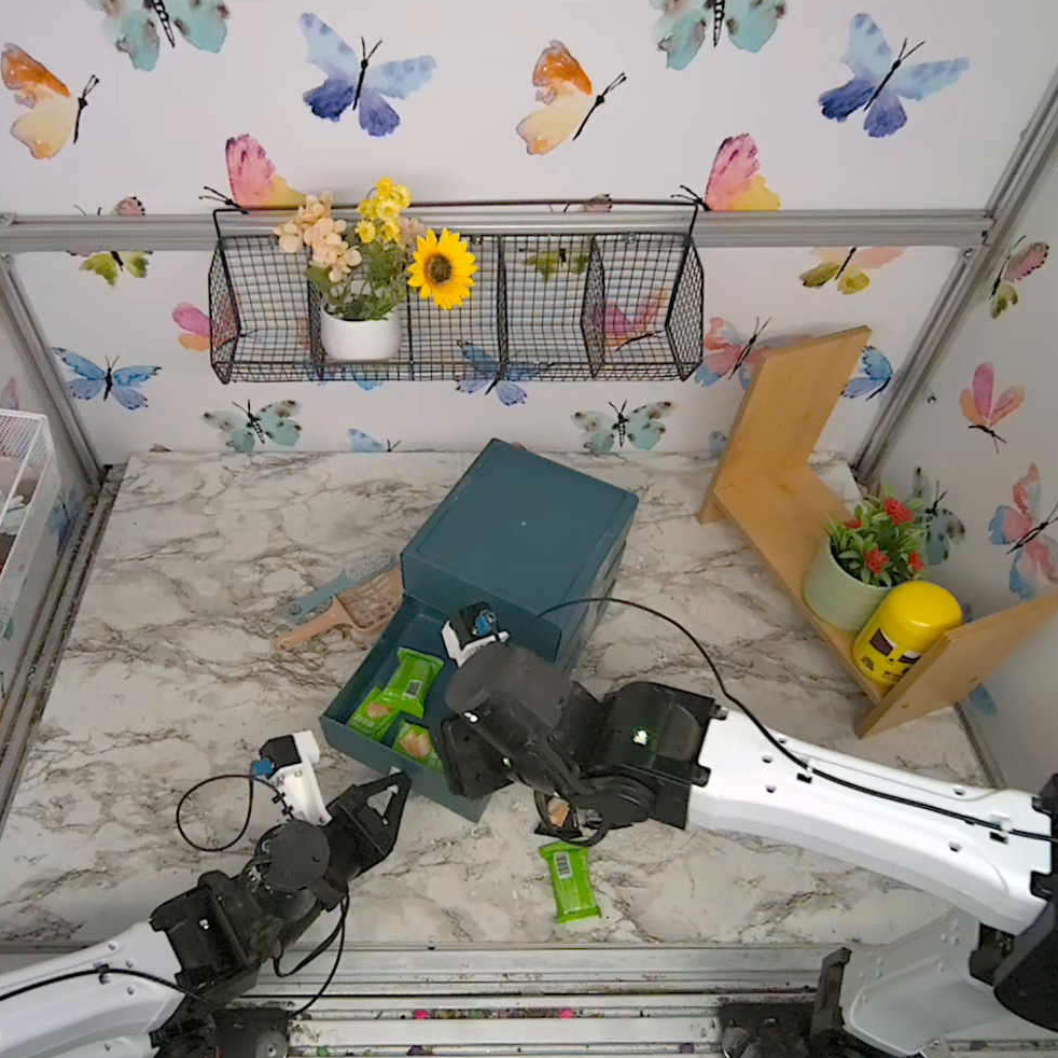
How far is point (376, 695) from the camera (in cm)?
87.9
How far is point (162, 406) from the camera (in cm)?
118.5
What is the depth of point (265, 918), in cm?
62.6
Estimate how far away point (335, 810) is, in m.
0.719
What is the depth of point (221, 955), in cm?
62.4
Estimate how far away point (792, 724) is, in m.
0.968
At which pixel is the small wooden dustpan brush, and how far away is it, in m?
(366, 599), 1.079 m
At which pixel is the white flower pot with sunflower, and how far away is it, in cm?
(363, 272), 88.1 cm
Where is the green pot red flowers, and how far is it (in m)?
(864, 554), 0.879 m
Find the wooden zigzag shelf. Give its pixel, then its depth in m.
(774, 510), 1.080 m
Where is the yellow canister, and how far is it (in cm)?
(903, 623), 85.4 cm
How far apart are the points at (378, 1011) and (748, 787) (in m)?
0.496
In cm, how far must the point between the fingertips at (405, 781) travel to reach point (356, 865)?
11.3
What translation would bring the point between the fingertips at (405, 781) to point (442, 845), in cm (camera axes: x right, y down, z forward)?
3.7, 8.8, 6.6
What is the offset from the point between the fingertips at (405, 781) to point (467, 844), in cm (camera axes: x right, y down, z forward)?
6.4, 8.7, 6.7
